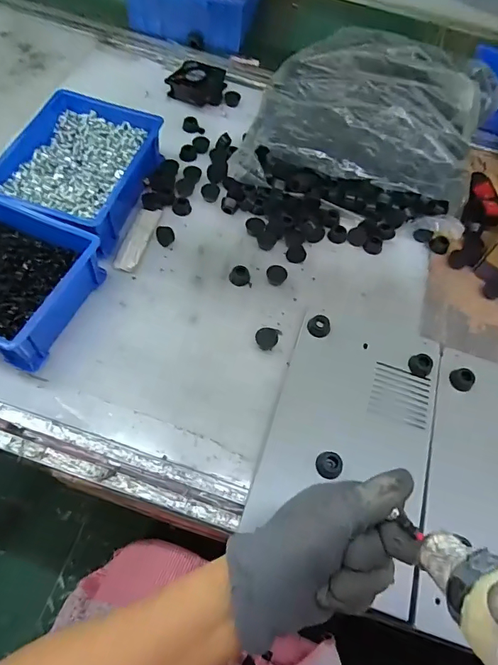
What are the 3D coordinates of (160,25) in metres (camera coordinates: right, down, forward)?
(-0.147, -0.510, 0.725)

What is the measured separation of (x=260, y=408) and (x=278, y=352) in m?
0.068

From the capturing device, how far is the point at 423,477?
1.368 feet

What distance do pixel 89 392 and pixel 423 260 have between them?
0.431 m

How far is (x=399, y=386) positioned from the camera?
45.6 cm

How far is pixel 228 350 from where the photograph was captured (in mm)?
483

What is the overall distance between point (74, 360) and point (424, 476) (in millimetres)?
373

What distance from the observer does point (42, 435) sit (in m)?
0.419

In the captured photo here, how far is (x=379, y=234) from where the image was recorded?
561 mm

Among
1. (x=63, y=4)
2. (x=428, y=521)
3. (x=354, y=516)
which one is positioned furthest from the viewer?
(x=63, y=4)

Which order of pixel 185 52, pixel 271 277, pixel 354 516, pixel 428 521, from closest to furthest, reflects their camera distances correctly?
1. pixel 354 516
2. pixel 428 521
3. pixel 271 277
4. pixel 185 52

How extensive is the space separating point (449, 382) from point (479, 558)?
290 mm

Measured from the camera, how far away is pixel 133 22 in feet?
2.399

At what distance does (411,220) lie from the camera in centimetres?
57.1

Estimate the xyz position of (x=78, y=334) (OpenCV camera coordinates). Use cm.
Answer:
(-18.7, 0.2, 47.8)

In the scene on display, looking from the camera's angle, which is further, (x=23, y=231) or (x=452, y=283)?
(x=452, y=283)

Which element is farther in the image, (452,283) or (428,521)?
(452,283)

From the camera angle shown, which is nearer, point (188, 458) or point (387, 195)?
point (188, 458)

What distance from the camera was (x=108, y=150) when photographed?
560 millimetres

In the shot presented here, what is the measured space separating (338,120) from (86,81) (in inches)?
16.10

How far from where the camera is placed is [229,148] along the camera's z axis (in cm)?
60.6

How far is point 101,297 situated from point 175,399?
5.94 inches

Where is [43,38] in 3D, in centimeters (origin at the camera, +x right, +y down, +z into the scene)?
(-33.2, -47.4, 70.5)
